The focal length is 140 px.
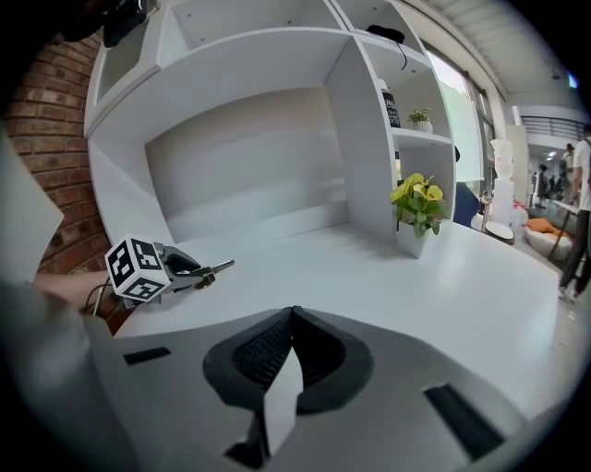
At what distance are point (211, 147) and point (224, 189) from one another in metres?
0.177

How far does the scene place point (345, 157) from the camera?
0.378m

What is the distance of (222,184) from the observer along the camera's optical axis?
0.485 meters

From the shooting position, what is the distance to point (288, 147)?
47.3cm

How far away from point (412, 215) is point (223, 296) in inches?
15.18

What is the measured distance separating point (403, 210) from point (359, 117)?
0.237 metres

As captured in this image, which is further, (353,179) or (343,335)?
(353,179)

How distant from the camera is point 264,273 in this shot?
30.5cm

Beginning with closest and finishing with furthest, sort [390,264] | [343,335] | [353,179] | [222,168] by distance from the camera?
[343,335] < [390,264] < [353,179] < [222,168]

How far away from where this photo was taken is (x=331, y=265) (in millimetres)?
281

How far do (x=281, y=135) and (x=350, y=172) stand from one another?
0.298 metres

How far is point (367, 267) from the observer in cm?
24.3

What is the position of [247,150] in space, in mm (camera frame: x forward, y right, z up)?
(457, -178, 325)

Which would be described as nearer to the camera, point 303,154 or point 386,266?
point 386,266

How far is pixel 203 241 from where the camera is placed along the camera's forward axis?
458 millimetres

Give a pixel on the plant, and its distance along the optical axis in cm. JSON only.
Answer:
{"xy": [418, 207], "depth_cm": 18.1}

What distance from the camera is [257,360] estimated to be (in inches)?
2.49

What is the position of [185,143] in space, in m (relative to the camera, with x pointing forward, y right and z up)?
(0.401, -0.437, 0.374)
